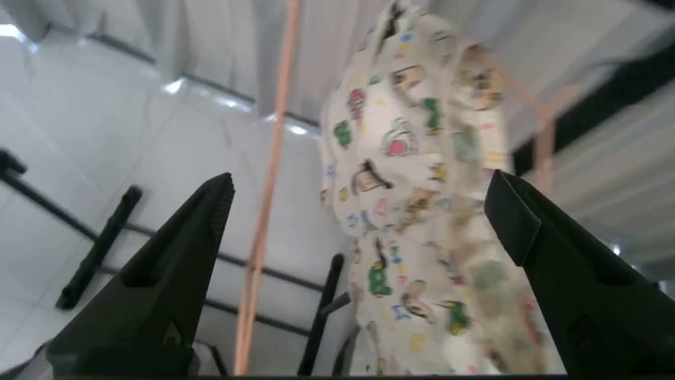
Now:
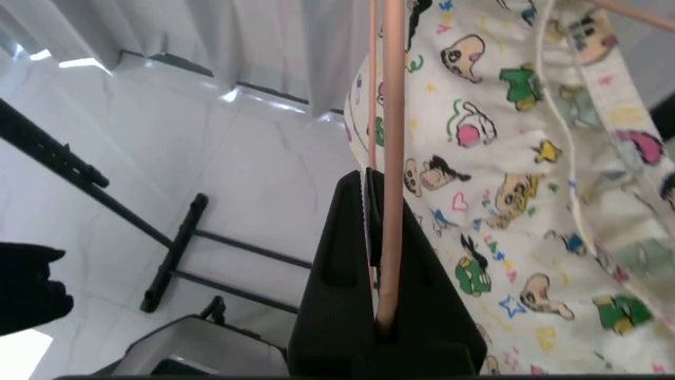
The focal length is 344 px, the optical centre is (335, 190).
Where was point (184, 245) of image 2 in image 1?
[111, 239]
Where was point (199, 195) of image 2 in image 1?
[133, 187]
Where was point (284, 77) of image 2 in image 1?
[231, 74]
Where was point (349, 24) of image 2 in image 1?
[300, 30]
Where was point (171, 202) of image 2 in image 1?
[100, 193]
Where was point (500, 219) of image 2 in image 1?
[411, 230]
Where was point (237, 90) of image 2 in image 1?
[181, 81]
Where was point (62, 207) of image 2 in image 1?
out of view
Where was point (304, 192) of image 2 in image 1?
[245, 191]
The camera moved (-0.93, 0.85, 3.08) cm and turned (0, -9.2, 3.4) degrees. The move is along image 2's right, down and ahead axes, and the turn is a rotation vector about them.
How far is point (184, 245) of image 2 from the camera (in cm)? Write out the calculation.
Match in image 1: (111, 239)
Lens distortion: small
Without the rotation = (111, 239) rotated by (0, 9.2, -3.4) degrees = (186, 245)
Shift in x = 186 - 184 = 2 px, too small to triangulate
Depth ≈ 112.1 cm
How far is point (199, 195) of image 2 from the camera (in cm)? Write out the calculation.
Match in image 1: (133, 187)
Lens distortion: small
Without the rotation = (133, 187) rotated by (0, 9.2, -3.4) degrees = (202, 197)
Shift in x = 202 - 199 = 3 px, too small to triangulate
Depth ≈ 118.3 cm
